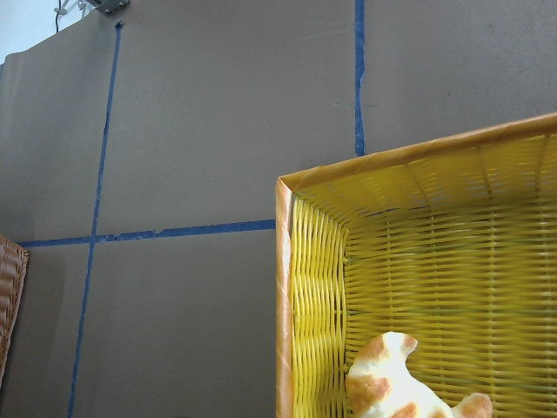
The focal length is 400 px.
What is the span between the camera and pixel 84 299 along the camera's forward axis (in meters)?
0.55

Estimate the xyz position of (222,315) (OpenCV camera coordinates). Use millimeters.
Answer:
(-60, 114, 425)

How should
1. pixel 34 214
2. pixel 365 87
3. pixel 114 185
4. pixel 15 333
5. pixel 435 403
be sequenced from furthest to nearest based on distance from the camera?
pixel 34 214 > pixel 15 333 > pixel 114 185 > pixel 365 87 > pixel 435 403

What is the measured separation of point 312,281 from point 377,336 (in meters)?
0.07

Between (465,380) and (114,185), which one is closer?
(465,380)

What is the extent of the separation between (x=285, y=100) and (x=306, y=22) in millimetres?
92

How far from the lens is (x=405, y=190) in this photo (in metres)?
0.32

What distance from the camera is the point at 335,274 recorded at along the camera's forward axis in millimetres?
347

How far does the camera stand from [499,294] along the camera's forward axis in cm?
28.7

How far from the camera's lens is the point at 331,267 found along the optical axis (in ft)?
1.13

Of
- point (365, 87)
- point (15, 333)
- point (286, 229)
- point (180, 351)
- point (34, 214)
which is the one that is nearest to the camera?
point (286, 229)

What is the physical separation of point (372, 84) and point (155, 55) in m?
0.35

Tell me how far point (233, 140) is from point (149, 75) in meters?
0.21

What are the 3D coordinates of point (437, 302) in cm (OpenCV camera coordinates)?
(12.1, 7.3, 30.8)

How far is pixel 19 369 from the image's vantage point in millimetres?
597

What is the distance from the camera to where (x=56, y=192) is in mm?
644

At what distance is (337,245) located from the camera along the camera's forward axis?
0.35 meters

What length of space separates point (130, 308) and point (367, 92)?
1.236 feet

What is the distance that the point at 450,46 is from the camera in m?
0.36

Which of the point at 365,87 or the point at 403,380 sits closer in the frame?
the point at 403,380

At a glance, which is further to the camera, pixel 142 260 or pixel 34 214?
pixel 34 214

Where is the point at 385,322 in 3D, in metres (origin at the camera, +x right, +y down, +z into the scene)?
(0.085, 0.093, 0.326)

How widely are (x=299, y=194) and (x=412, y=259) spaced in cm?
10.5
